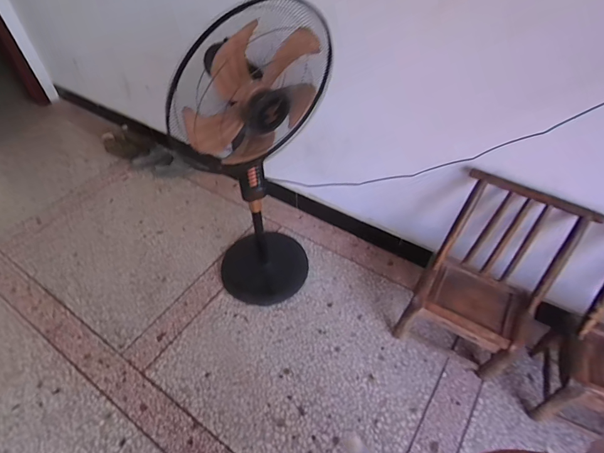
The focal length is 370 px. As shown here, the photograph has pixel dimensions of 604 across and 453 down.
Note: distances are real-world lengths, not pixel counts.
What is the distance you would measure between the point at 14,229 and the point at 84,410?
3.873 feet

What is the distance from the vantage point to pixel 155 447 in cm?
125.9

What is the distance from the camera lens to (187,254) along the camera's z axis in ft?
5.99

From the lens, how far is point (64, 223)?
1.97 m

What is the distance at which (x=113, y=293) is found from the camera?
5.515ft

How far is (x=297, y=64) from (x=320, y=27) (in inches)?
4.86

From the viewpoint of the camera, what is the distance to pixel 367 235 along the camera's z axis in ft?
5.98

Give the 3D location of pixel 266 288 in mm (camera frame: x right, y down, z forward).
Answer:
(-172, 296, 1734)

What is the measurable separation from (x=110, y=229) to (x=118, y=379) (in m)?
0.85

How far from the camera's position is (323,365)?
4.777 ft

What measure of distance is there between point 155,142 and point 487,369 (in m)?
2.22

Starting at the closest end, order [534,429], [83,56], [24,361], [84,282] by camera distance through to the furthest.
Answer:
[534,429] < [24,361] < [84,282] < [83,56]

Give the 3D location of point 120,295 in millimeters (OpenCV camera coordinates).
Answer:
(-849, 320, 1675)

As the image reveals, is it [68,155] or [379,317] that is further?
[68,155]

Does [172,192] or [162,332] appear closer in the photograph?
[162,332]

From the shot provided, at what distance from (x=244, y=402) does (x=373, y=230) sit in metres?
0.95

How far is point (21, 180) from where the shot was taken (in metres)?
2.31

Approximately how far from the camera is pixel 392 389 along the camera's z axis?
4.576 ft

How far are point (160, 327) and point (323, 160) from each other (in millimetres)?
1048

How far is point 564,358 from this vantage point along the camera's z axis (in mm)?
1142

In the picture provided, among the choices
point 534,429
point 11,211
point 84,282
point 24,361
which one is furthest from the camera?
point 11,211

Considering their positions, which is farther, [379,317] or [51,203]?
[51,203]

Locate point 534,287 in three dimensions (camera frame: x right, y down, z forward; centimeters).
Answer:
(79.5, 20.7, 128.5)
